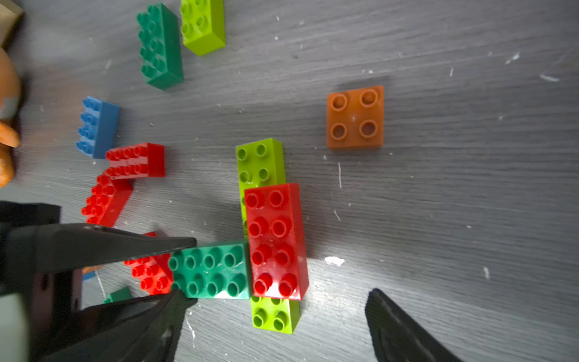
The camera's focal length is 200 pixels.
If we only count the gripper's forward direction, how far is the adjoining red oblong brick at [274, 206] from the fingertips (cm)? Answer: Approx. 4.0 centimetres.
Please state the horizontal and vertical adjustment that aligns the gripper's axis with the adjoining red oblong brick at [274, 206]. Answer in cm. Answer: It's 0.4 centimetres to the left and 2.2 centimetres up in the gripper's frame.
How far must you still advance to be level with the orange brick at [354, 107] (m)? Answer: Roughly 0.065 metres ahead of the tips.
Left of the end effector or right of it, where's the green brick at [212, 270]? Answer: For the green brick at [212, 270], it's left.
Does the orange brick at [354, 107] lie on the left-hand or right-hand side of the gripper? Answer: My answer: right.
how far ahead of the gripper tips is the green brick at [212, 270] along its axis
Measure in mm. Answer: 35 millimetres or so.
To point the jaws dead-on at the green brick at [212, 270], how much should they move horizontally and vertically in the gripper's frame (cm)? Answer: To line the gripper up with the green brick at [212, 270] in its own frame, it should move 4.6 centimetres to the left and 2.3 centimetres down.
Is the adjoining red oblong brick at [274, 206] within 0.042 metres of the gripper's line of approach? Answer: Yes.
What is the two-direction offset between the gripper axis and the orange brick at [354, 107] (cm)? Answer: The alignment correction needed for the orange brick at [354, 107] in the gripper frame is 4.4 centimetres to the right and 7.1 centimetres up.
